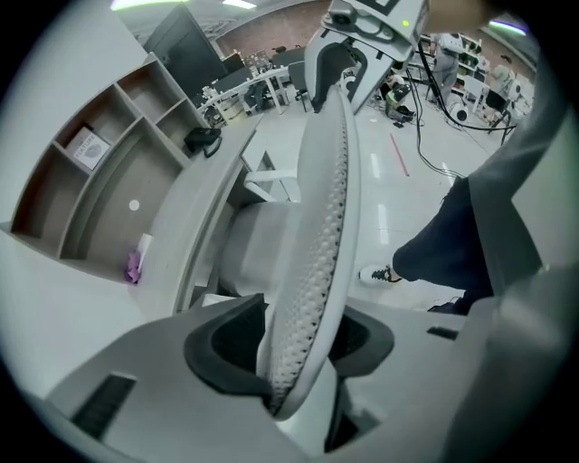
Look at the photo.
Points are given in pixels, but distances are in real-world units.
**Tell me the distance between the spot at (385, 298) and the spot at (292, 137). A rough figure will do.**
201 cm.

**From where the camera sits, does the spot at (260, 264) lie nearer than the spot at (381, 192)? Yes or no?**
Yes.

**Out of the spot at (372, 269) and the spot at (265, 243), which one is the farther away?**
The spot at (372, 269).

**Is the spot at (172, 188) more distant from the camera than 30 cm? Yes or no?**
Yes.

